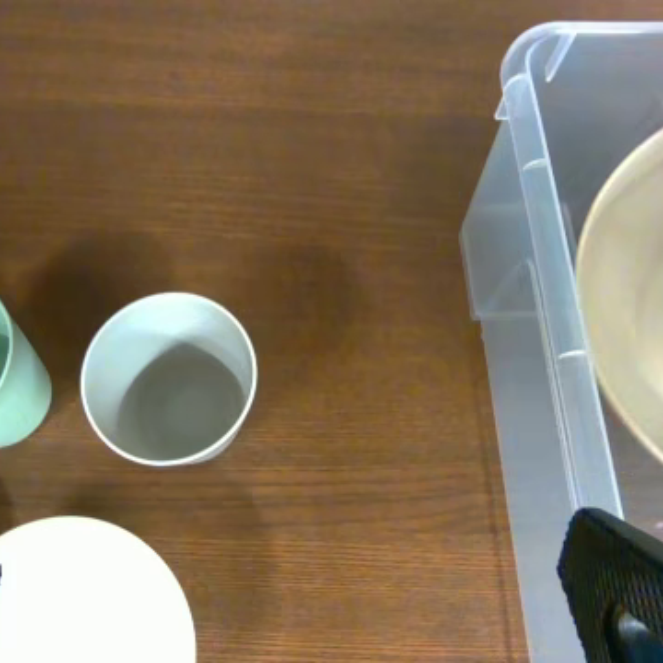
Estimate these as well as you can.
Reading the camera's view from left to right, is the gripper reached after the white cup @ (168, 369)?
(A) no (B) yes
(B) yes
Which way does the container @ (603, 80) travel if it's shoved outward, away from the photo's middle, left or right?
(A) right (B) left
(A) right
